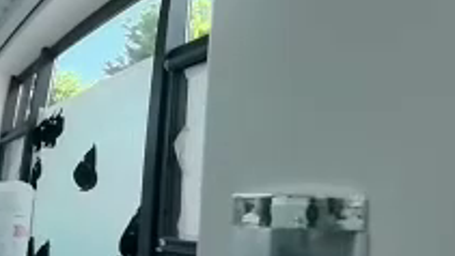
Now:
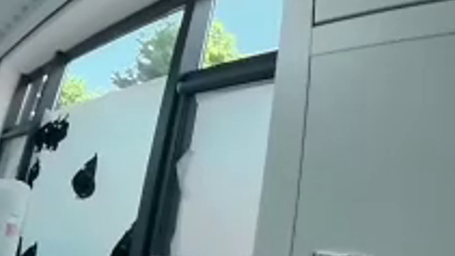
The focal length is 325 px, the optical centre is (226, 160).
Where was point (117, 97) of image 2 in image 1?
[108, 85]
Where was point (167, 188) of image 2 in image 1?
[167, 168]
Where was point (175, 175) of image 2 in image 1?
[174, 154]
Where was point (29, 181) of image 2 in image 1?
[32, 181]
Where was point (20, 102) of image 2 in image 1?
[13, 104]
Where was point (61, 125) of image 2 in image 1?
[56, 121]
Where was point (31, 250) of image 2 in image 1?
[43, 249]
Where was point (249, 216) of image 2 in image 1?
hidden
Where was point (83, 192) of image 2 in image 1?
[85, 184]
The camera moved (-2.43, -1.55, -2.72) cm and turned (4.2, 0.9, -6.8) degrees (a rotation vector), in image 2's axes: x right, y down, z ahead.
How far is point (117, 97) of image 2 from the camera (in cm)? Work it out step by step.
Match in image 1: (108, 85)
Lens distortion: too large to triangulate
Depth by eye ~ 187.6 cm
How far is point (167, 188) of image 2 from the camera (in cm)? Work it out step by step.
Match in image 1: (167, 168)
Lens distortion: small
Without the rotation = (167, 168) rotated by (-4.2, -0.9, 6.8) degrees = (160, 185)
Disparity in x = 160 - 167 = -7 px, too small to triangulate
Depth by eye ~ 133.5 cm
